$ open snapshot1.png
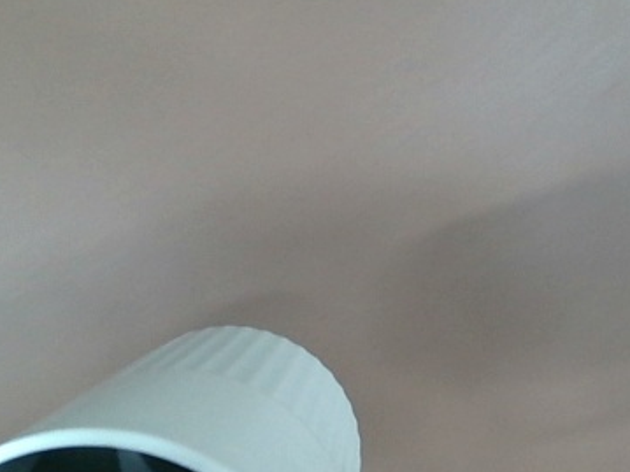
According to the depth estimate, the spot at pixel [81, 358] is 33.0 centimetres from the camera.
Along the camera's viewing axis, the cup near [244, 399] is 14.1 centimetres out.
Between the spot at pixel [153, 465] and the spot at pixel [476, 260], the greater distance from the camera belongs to the spot at pixel [476, 260].
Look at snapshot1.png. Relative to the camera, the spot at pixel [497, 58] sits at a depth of 27.8 centimetres.
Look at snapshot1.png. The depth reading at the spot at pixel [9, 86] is 31.5 centimetres.
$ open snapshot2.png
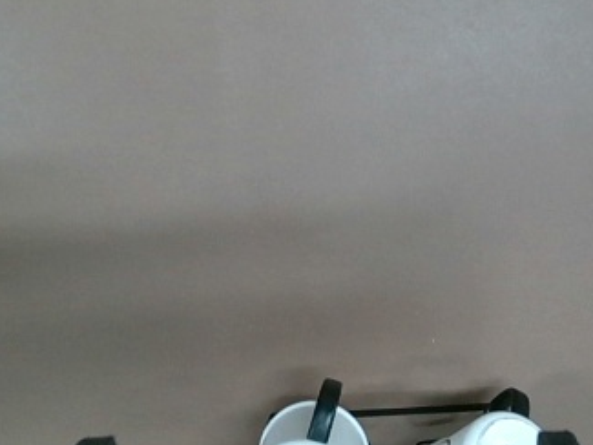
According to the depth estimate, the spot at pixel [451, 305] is 64.2 centimetres from the camera.
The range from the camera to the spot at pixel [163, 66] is 63.6 centimetres.
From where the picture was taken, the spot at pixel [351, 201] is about 63.7 centimetres away.
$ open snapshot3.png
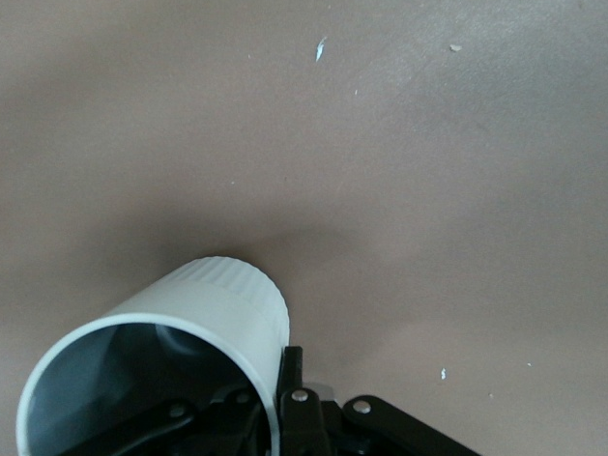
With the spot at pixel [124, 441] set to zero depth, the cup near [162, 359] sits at 9.1 centimetres.
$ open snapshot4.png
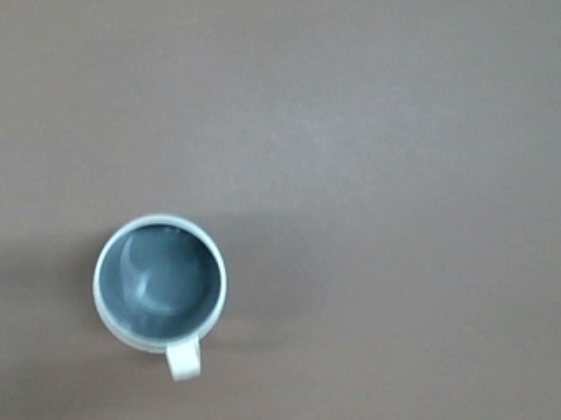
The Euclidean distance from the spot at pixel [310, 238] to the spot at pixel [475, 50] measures 18.3 centimetres.
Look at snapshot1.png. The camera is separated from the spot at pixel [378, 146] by 29.2 centimetres.
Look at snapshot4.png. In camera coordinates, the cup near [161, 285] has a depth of 47.4 centimetres.
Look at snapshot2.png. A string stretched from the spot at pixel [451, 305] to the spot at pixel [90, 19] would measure 41.2 centimetres.
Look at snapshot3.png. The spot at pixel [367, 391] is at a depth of 20.6 centimetres.
